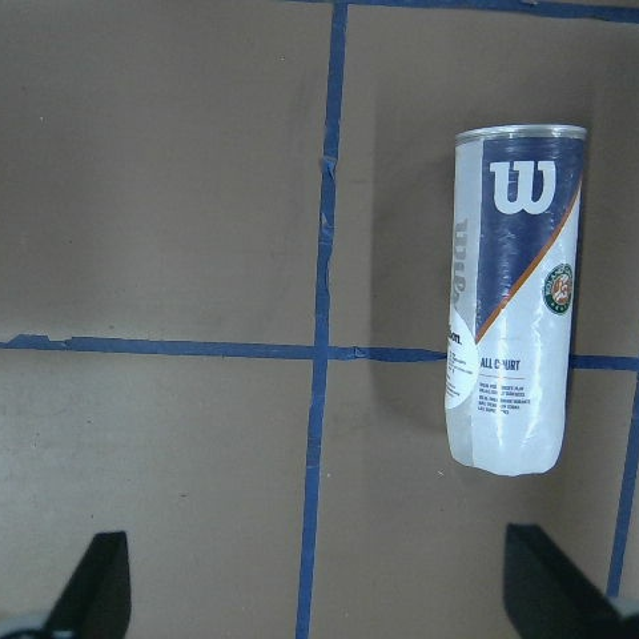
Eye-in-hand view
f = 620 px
Along whichever side is longest, how long is the tube near <513, 300>? (in mm) Just the number.
213
